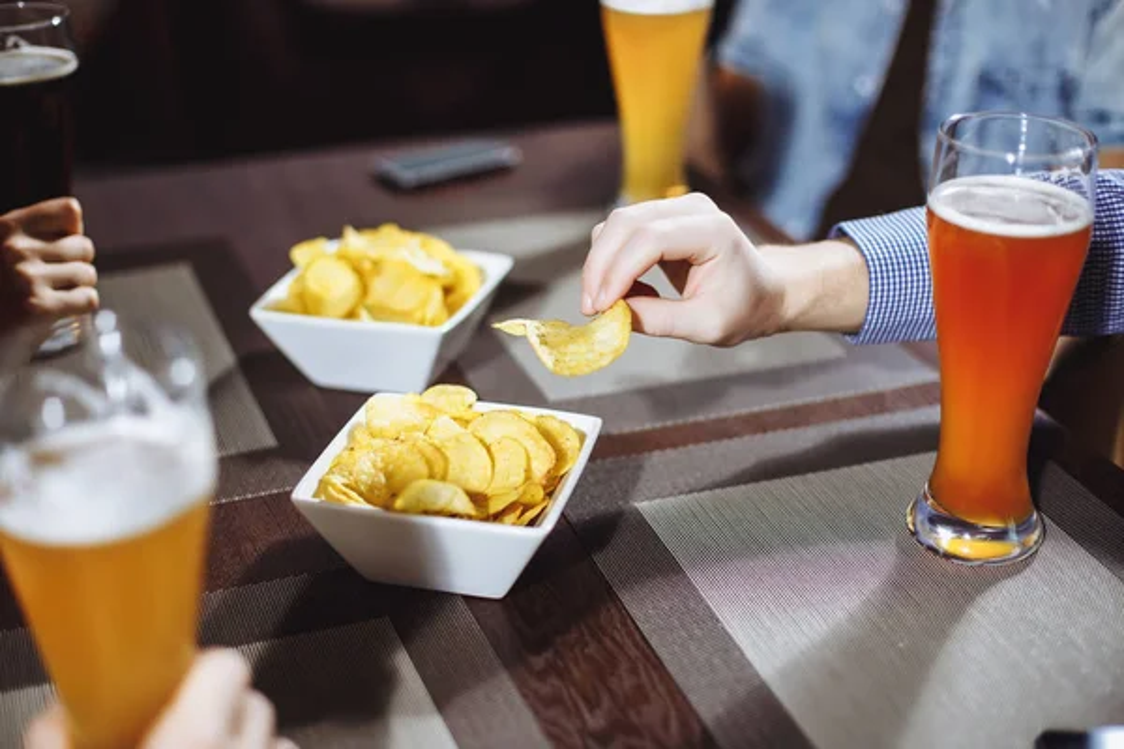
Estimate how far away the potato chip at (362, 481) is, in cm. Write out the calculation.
Endpoints: (322, 480), (386, 480)
Real span ≈ 4.5 cm
Span in the image = 386 − 322 = 64 px
Focal length ≈ 1220 px
Distance from the camera = focal length × real span / span in the image = 1220 × 4.5 / 64 = 85.8 cm
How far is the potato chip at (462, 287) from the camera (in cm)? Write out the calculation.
Endpoints: (461, 253), (461, 309)
Real span ≈ 5.5 cm
Span in the image = 309 − 253 = 56 px
Distance from the camera = focal length × real span / span in the image = 1220 × 5.5 / 56 = 119.8 cm
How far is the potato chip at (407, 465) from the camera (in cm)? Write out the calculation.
Endpoints: (385, 484), (428, 462)
Real span ≈ 3.3 cm
Span in the image = √((428 − 385)² + (484 − 462)²) = 48 px
Distance from the camera = focal length × real span / span in the image = 1220 × 3.3 / 48 = 83.9 cm
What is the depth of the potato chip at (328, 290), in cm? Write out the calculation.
Endpoints: (294, 279), (360, 279)
Real span ≈ 6.1 cm
Span in the image = 360 − 294 = 66 px
Distance from the camera = focal length × real span / span in the image = 1220 × 6.1 / 66 = 112.8 cm
